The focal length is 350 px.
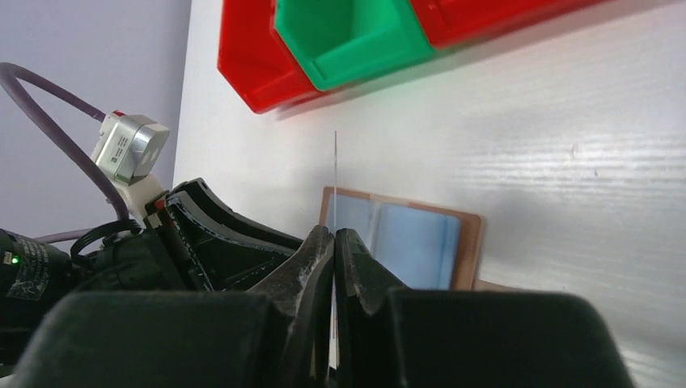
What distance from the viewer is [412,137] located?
269 mm

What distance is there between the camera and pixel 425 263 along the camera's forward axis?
245 mm

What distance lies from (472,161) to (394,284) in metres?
0.169

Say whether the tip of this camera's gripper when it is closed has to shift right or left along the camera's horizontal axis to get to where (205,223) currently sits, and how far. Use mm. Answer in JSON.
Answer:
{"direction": "left", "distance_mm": 90}

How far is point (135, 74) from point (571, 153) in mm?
785

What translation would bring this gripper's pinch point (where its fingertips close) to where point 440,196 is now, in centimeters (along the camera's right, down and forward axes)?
(7.3, -1.6, 9.7)

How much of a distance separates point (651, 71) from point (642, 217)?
7.1cm

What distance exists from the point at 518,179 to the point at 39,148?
0.759m

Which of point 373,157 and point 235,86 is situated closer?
point 373,157

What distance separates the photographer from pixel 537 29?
8.15 inches

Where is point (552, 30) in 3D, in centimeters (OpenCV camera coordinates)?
(12.4, -9.5, 20.1)

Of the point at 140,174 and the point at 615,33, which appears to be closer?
the point at 615,33

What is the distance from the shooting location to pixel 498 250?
0.699 feet

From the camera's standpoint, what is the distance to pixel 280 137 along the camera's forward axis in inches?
16.34

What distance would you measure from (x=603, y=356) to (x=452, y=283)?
0.680ft

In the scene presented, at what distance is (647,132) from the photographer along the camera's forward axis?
0.166 metres

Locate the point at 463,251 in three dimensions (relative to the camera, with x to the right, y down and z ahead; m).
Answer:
(0.081, 0.039, 0.228)

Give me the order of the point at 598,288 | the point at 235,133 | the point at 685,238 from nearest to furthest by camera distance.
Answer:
the point at 685,238 → the point at 598,288 → the point at 235,133

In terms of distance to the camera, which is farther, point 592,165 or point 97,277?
point 97,277

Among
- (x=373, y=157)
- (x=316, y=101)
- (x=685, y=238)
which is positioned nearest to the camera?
(x=685, y=238)

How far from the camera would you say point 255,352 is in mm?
36

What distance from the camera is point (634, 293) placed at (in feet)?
0.536

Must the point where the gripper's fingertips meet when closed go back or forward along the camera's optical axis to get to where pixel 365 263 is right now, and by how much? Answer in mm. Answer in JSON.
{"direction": "back", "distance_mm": 51}

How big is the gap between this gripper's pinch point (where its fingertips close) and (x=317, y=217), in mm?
201

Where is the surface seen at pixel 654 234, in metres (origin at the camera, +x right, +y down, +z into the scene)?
(0.146, 0.020, 0.160)

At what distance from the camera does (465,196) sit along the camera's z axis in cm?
23.3

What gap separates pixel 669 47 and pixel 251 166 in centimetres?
40.4
